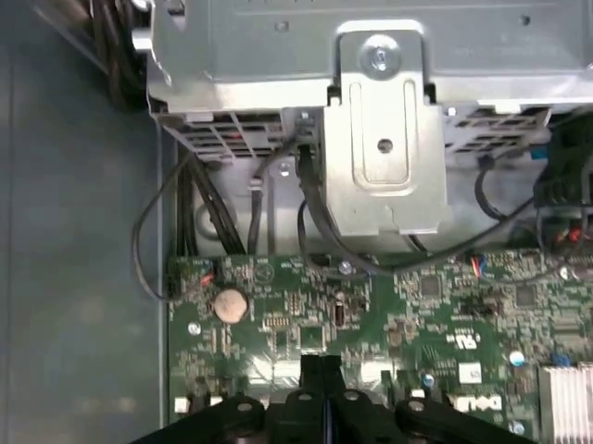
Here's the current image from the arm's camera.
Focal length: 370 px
Suppose I flip the picture like a mirror. Where does the coin battery at pixel 230,303 land relative to the metal drive cage: left or right? Format: JSON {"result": "right"}
Which is horizontally closer to the left edge of the image, the coin battery at pixel 230,303 or the metal drive cage? Format: JSON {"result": "the coin battery"}
Suppose a laser rangefinder on the camera measures both. Which reflection returns sooner, the coin battery at pixel 230,303 or the metal drive cage? Format: JSON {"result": "the metal drive cage"}
